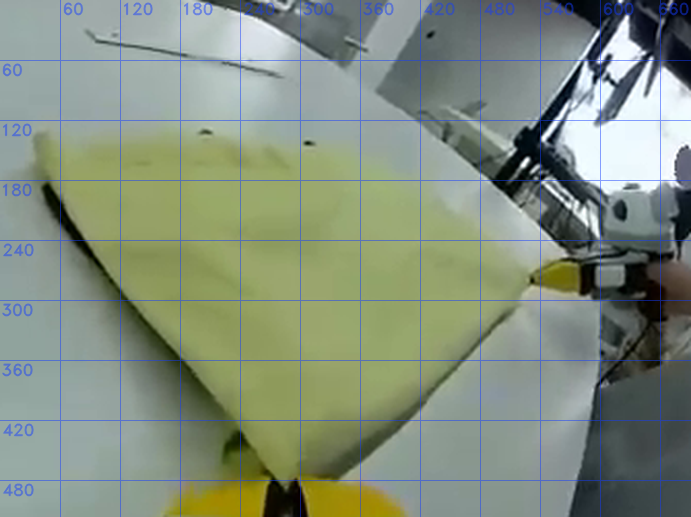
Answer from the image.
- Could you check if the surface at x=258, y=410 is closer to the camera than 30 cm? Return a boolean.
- true
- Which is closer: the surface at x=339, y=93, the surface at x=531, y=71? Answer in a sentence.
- Looking at the surface at x=339, y=93 and the surface at x=531, y=71, the camera sits closer to the surface at x=339, y=93.
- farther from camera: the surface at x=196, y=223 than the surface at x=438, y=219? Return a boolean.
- false
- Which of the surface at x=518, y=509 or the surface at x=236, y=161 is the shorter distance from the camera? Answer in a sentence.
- In the depth comparison of the surface at x=518, y=509 and the surface at x=236, y=161, the closer one is the surface at x=518, y=509.
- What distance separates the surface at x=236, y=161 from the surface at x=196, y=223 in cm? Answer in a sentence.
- The distance separating the surface at x=236, y=161 and the surface at x=196, y=223 is roughly 9.7 cm.
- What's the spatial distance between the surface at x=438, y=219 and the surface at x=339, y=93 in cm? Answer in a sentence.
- The segment joining the surface at x=438, y=219 and the surface at x=339, y=93 has a length of 41.6 cm.
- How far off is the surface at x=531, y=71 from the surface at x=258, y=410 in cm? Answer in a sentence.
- distance from the surface at x=258, y=410 to the surface at x=531, y=71 is roughly 530.2 cm
